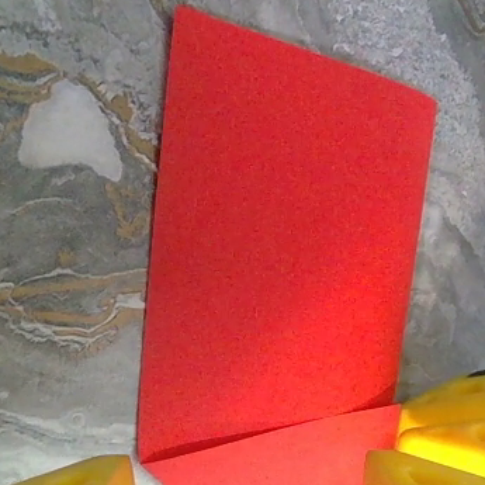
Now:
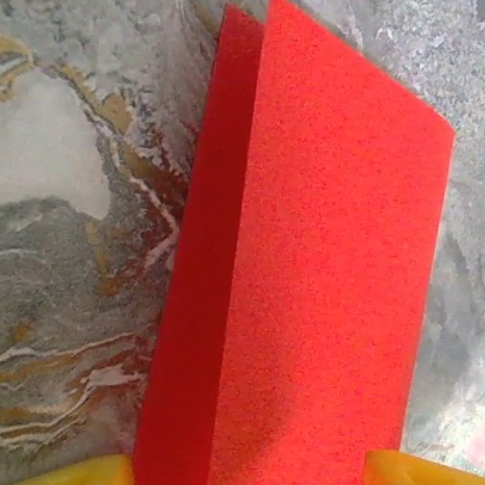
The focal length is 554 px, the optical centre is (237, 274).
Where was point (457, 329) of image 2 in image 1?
[476, 313]
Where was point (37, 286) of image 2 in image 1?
[74, 225]
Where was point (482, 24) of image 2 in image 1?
[443, 36]
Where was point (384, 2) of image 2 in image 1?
[336, 23]
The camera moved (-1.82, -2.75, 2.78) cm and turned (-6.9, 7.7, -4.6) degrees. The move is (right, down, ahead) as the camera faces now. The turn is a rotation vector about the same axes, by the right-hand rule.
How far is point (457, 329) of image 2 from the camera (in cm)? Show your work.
In image 1: (476, 313)
Lens distortion: small
Without the rotation = (476, 313) rotated by (6.9, -7.7, 4.6) degrees = (390, 261)
Parallax in y = 261 - 329 = -68 px
Pixels from centre = 261 - 274 = -13 px
Depth = (focal length × move down - pixels from centre × move ahead) / parallax = (554 × (-2.75) - (-13) × 2.78) / (-68) = (-1523.5 - (-36.14)) / (-68) = -1487.36 / (-68) = 21.9 cm
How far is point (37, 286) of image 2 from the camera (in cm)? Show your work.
In image 1: (74, 225)
Lens distortion: small
Without the rotation = (74, 225) rotated by (6.9, -7.7, 4.6) degrees = (-7, 135)
Parallax in y = 135 - 286 = -151 px
Pixels from centre = 135 - 274 = -139 px
Depth = (focal length × move down - pixels from centre × move ahead) / parallax = (554 × (-2.75) - (-139) × 2.78) / (-151) = (-1523.5 - (-386.42)) / (-151) = -1137.08 / (-151) = 7.5 cm
